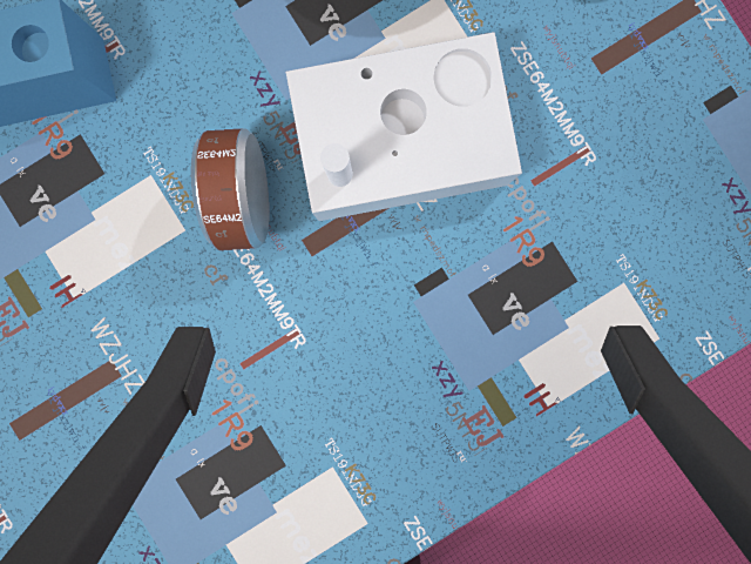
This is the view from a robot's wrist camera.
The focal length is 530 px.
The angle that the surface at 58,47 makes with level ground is 0 degrees.
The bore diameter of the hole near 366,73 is 0.3 in.
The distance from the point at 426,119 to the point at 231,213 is 6.0 in.
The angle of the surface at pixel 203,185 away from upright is 85 degrees.
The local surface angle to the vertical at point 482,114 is 90 degrees.
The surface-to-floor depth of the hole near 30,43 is 0.4 in.
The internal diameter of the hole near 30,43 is 1.0 in.
